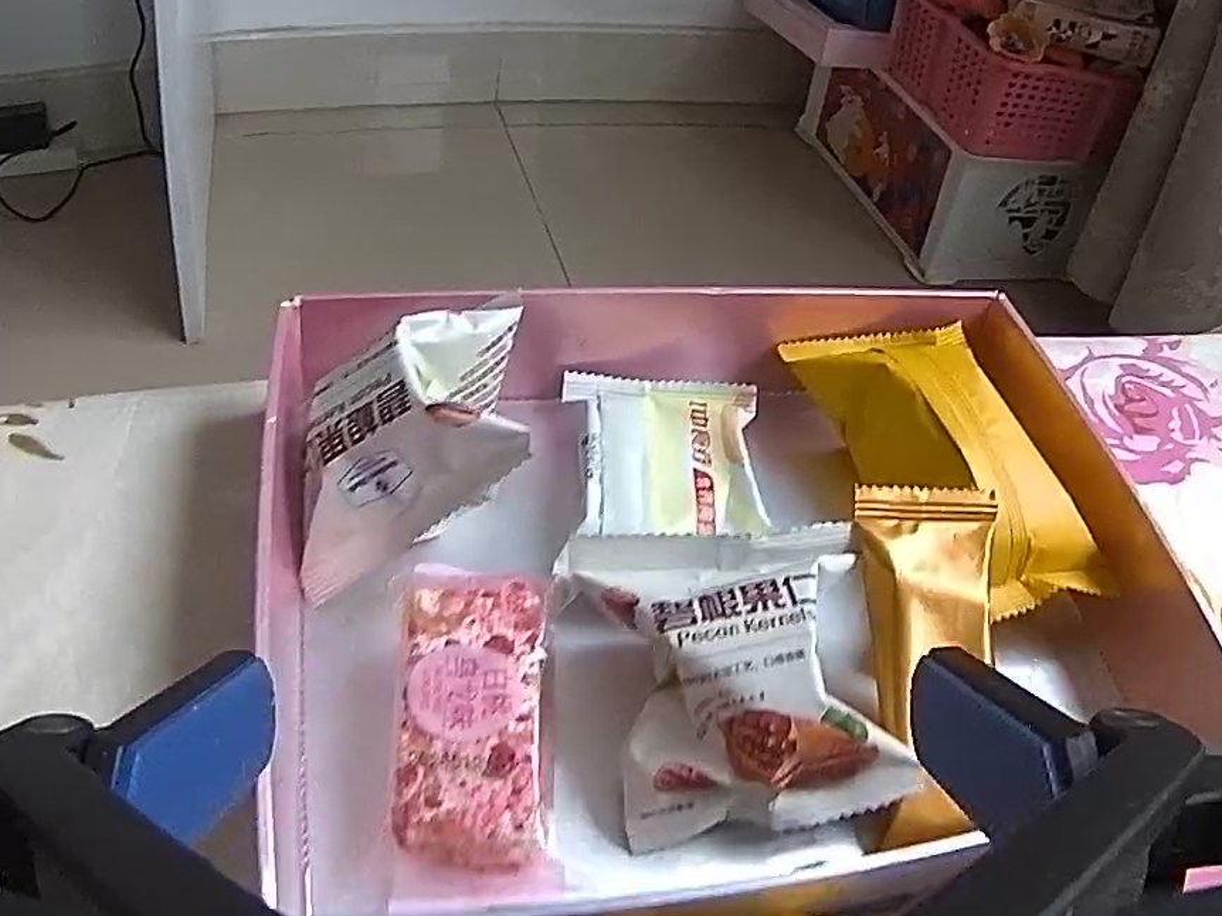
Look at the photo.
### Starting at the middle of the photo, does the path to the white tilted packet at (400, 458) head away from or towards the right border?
away from

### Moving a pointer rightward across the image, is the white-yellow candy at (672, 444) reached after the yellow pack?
no

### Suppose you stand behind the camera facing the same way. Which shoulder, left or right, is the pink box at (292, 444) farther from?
right

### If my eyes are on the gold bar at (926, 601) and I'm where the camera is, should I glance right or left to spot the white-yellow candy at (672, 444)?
left

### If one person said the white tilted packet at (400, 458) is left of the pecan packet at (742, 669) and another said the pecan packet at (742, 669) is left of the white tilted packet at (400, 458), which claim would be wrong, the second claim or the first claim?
the second claim

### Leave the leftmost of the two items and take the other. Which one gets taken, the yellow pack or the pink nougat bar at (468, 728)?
the yellow pack

